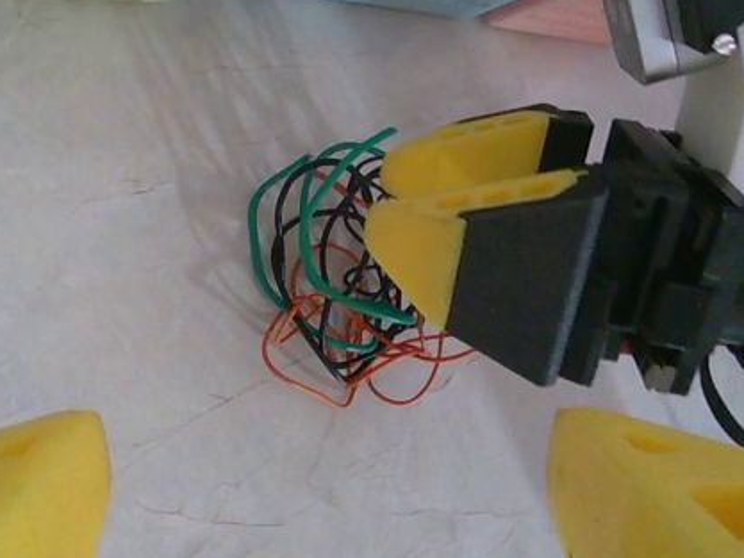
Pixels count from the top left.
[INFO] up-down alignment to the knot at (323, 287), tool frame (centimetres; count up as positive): -7.9
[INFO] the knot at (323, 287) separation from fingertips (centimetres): 17.2
